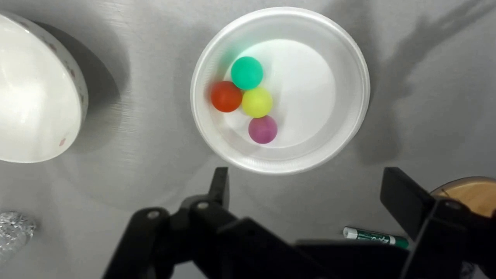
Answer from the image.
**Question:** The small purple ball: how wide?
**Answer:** Around 0.037 m across.

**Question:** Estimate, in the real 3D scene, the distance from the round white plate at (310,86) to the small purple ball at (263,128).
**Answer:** 0.082 m or so.

